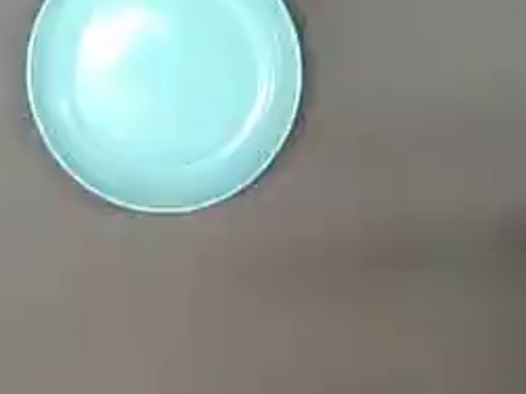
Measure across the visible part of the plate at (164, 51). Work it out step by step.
Real size: about 19.8 cm
Edges: (28, 73), (300, 73)
Apparent size = 300 - 28 = 272 px
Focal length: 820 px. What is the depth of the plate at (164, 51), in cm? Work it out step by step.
Depth = focal length * real size / apparent size = 820 * 19.8 / 272 = 59.7 cm
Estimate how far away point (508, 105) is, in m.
0.620
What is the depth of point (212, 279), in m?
0.648
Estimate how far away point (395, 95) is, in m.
0.618
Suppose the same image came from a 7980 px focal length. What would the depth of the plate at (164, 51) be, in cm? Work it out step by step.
Depth = focal length * real size / apparent size = 7980 * 19.8 / 272 = 580.9 cm
